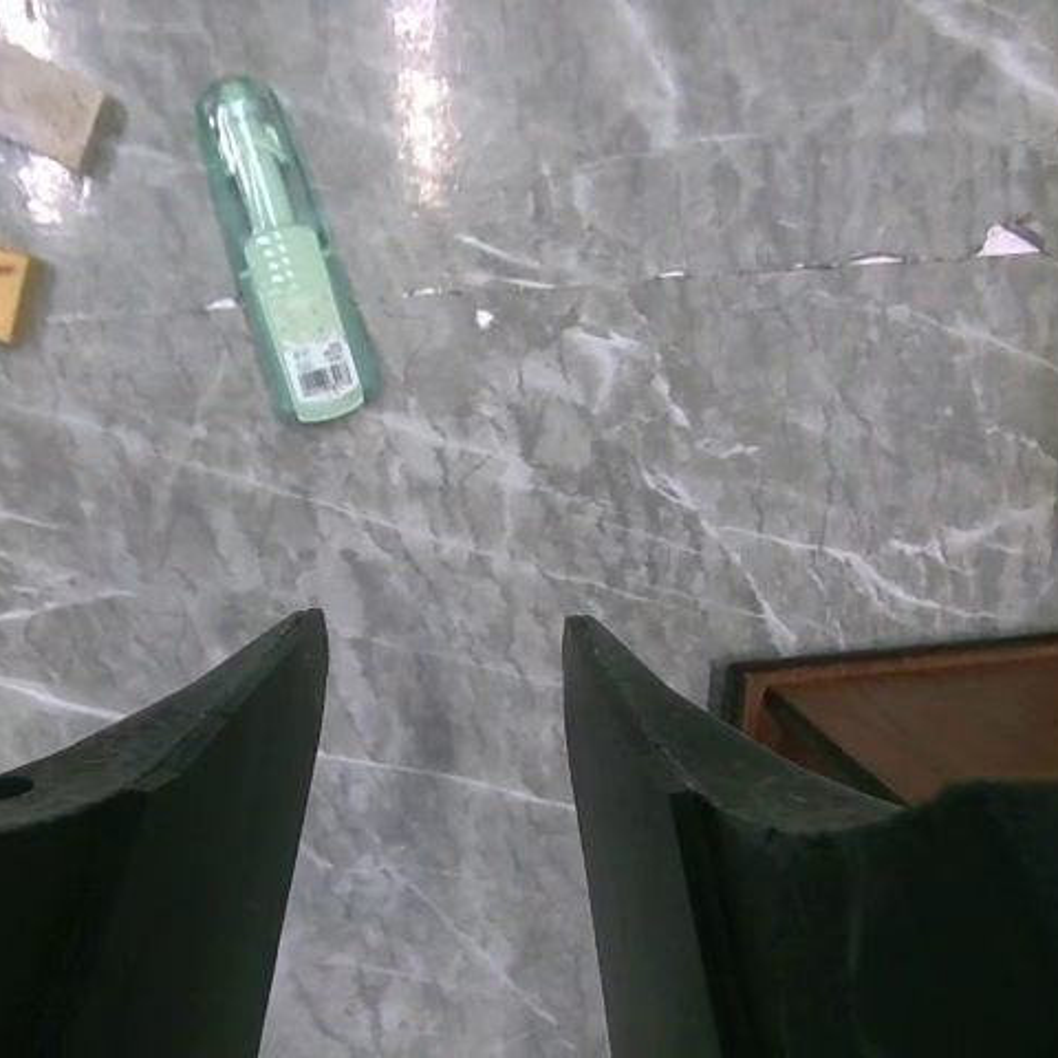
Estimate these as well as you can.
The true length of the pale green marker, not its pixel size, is 9 cm.
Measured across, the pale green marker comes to 3 cm.
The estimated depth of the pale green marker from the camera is 22 cm.
